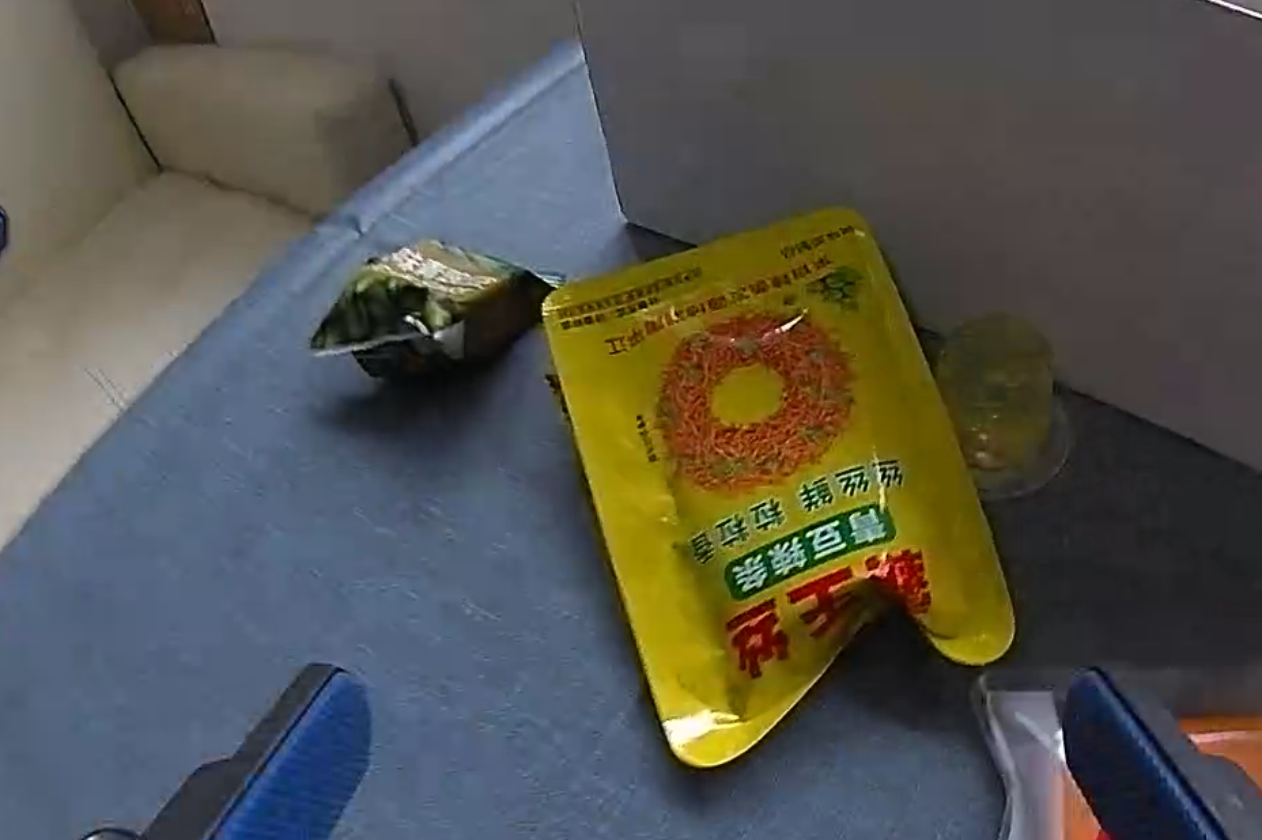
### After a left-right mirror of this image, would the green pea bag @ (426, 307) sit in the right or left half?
right

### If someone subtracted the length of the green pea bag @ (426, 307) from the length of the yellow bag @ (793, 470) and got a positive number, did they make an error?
no

